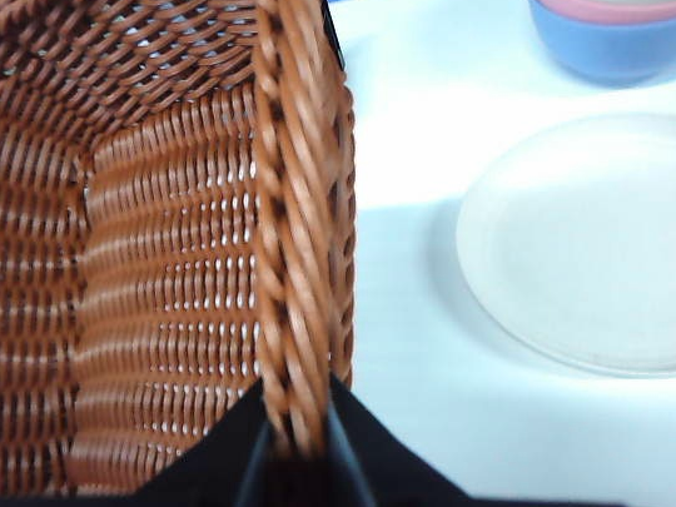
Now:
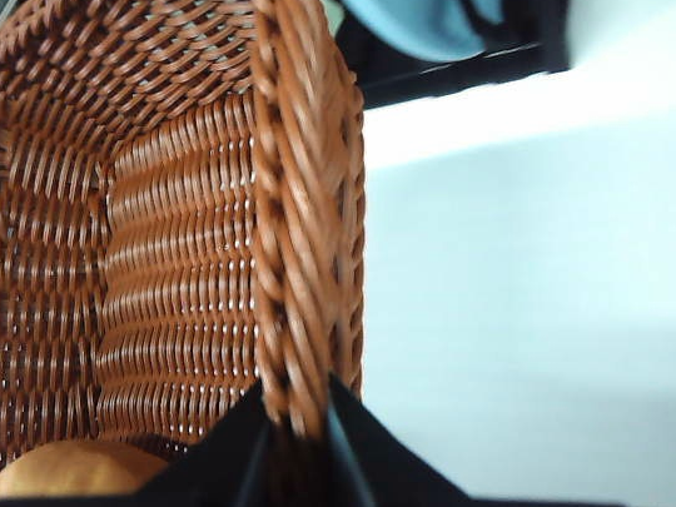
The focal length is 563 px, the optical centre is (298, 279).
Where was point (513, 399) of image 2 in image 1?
hidden
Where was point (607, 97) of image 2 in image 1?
[366, 174]
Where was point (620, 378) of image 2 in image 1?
[364, 370]
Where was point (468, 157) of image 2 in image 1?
hidden
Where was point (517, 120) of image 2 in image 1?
hidden
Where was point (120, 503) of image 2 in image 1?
on the gripper
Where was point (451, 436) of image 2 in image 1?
hidden
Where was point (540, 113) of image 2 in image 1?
hidden
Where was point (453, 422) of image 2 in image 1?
hidden
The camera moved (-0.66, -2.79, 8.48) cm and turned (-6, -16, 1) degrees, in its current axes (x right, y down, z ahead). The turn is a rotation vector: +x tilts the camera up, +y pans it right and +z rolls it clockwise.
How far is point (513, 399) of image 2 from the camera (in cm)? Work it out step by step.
In image 1: hidden, so can't triangulate
Estimated depth ≈ 30.3 cm
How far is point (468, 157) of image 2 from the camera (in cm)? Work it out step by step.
In image 1: hidden, so can't triangulate
Estimated depth ≈ 39.8 cm
